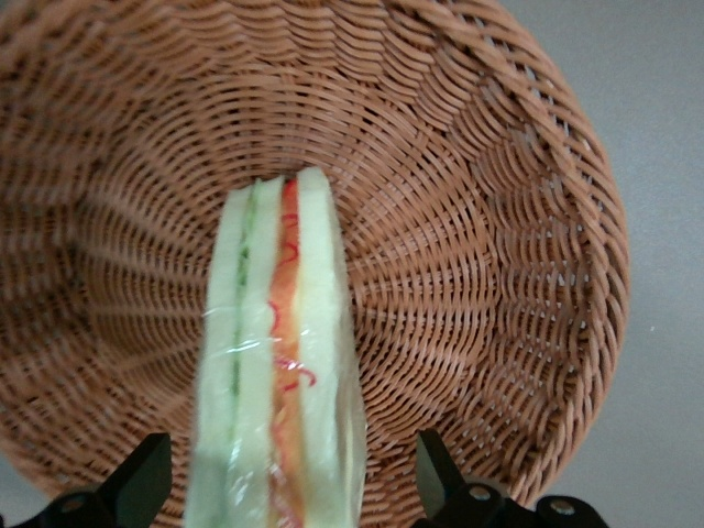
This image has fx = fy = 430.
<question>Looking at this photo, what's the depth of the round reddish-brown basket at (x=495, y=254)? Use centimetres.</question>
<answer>20.4</answer>
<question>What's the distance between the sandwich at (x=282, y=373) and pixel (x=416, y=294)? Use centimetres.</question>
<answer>8.8</answer>
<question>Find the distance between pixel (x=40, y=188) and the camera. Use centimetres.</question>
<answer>18.9</answer>
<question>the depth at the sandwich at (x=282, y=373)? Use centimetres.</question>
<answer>14.1</answer>
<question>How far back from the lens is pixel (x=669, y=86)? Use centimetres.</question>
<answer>19.2</answer>
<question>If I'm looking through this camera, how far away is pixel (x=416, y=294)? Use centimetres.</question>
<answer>20.7</answer>
